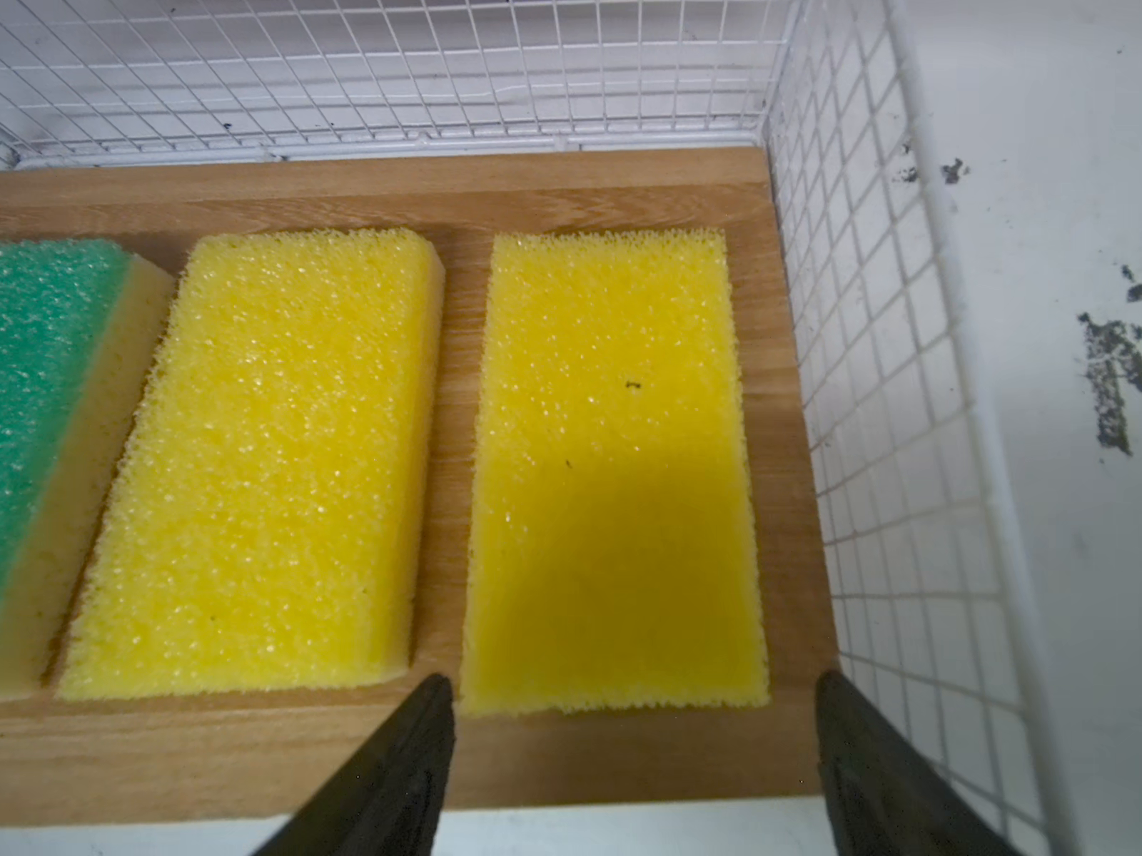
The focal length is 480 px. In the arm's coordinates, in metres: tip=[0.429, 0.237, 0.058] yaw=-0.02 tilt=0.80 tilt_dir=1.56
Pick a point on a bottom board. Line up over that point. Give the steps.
Bottom board: at (239, 753)
Where the gripper would land: (630, 684)
Error right in the picture ≈ -0.099 m
Error up in the picture ≈ -0.017 m
Picture right, in the arm's axes = (cos(yaw), sin(yaw)) = (cos(-0.02), sin(-0.02)) = (1.000, -0.020)
Picture up, in the arm's axes = (-sin(yaw), cos(yaw)) = (0.020, 1.000)
Move = error right · picture right + error up · picture up = -0.099 · (1.000, -0.020) + (-0.017) · (0.020, 1.000) = (-0.099, -0.015) m
Target = tip + move = (0.429, 0.237) + (-0.099, -0.015) = (0.330, 0.222) m
Length of the move = √((-0.099)² + (-0.015)²) = 0.100 m
Lined up to begin with (within 0.02 m)? 0.100 ≥ 0.02, so no
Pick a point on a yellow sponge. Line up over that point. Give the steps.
Yellow sponge: at (248, 583)
Where the gripper would land: (630, 684)
Error right in the picture ≈ -0.090 m
Error up in the picture ≈ 0.020 m
Picture right, in the arm's axes = (cos(yaw), sin(yaw)) = (cos(-0.02), sin(-0.02)) = (1.000, -0.020)
Picture up, in the arm's axes = (-sin(yaw), cos(yaw)) = (0.020, 1.000)
Move = error right · picture right + error up · picture up = -0.090 · (1.000, -0.020) + 0.020 · (0.020, 1.000) = (-0.090, 0.022) m
Target = tip + move = (0.429, 0.237) + (-0.090, 0.022) = (0.339, 0.259) m
Length of the move = √((-0.090)² + 0.022²) = 0.093 m
Lined up to begin with (within 0.02 m)? 0.093 ≥ 0.02, so no
